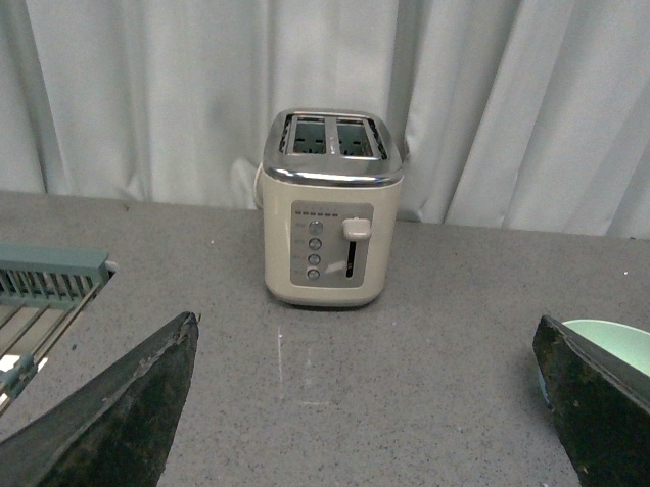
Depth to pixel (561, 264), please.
The depth of pixel (561, 264) is 627 mm.
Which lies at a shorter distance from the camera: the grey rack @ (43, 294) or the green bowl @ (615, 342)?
Looking at the grey rack @ (43, 294) and the green bowl @ (615, 342), the camera sits closer to the green bowl.
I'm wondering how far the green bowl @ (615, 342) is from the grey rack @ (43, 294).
The straight-line distance between the grey rack @ (43, 294) and the green bowl @ (615, 342) is 715 mm.
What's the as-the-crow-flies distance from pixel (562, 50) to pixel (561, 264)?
The distance separating pixel (562, 50) and pixel (561, 264) is roughly 309 mm.
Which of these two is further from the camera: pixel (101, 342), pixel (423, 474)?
Comparing pixel (423, 474) and pixel (101, 342), the more distant object is pixel (101, 342).
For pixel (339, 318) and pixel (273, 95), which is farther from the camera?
Of pixel (339, 318) and pixel (273, 95), the camera is farther from pixel (273, 95).
